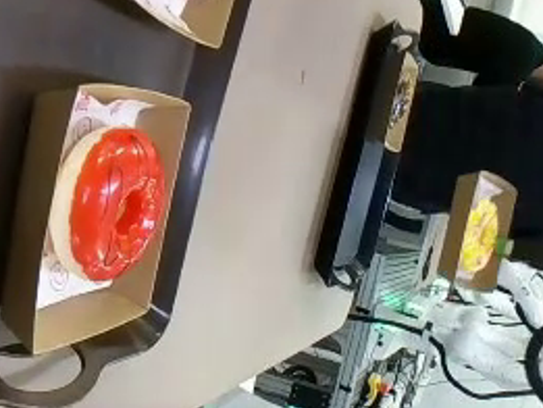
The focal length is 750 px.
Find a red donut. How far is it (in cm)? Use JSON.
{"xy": [105, 215], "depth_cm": 40.2}
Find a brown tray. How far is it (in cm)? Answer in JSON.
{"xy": [28, 28], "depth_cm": 34.3}
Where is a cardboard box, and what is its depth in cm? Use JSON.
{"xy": [55, 325], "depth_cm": 40.5}
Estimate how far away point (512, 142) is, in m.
1.434
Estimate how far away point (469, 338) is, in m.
2.721
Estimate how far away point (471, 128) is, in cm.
145.8
